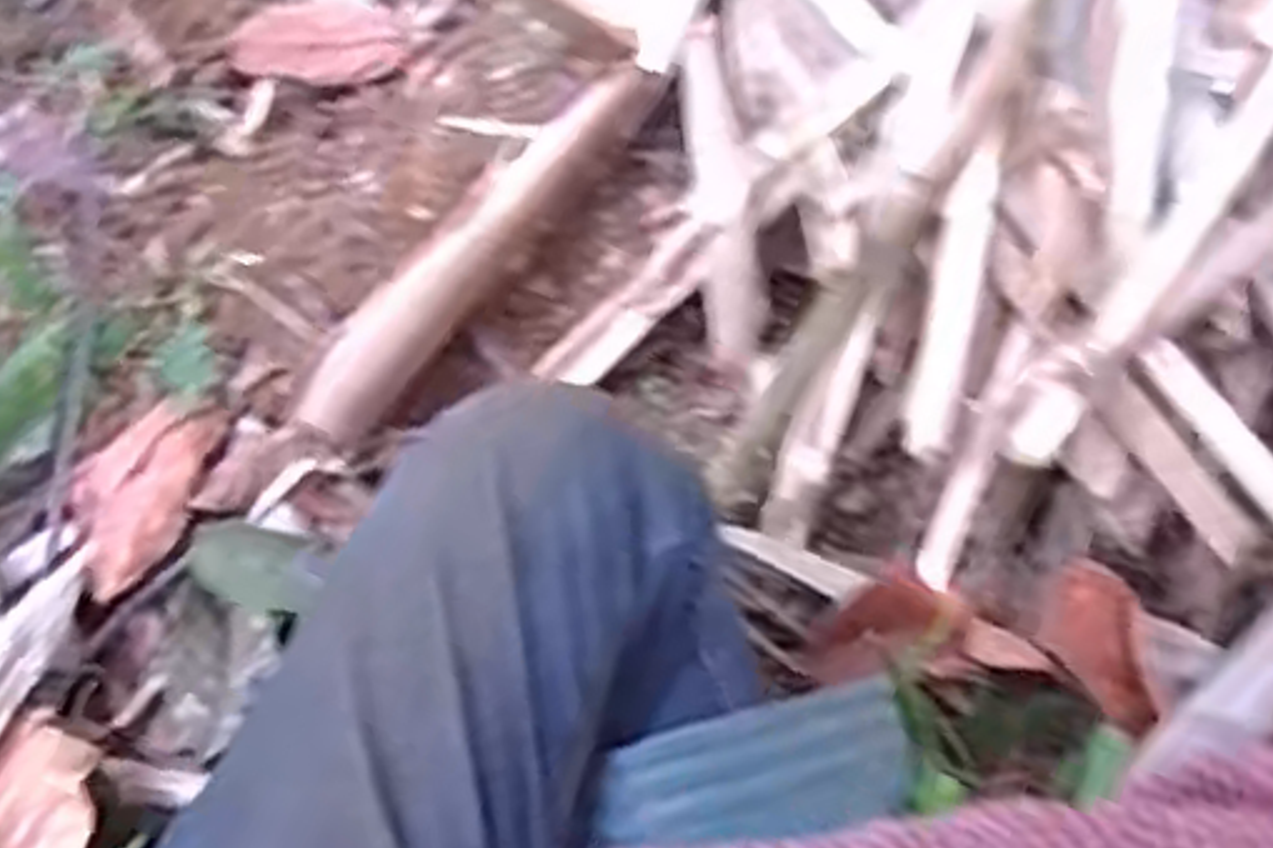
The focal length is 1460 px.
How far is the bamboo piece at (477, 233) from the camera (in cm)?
70.9
